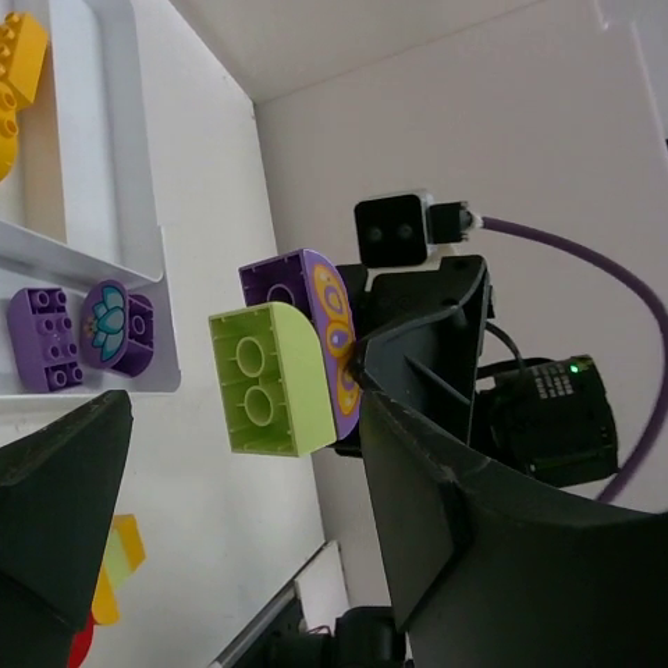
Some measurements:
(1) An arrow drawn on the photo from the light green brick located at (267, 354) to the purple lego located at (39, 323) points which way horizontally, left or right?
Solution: left
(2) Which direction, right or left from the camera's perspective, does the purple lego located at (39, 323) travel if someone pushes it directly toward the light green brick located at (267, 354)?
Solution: right
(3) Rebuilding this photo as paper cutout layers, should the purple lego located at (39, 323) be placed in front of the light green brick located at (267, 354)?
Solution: no
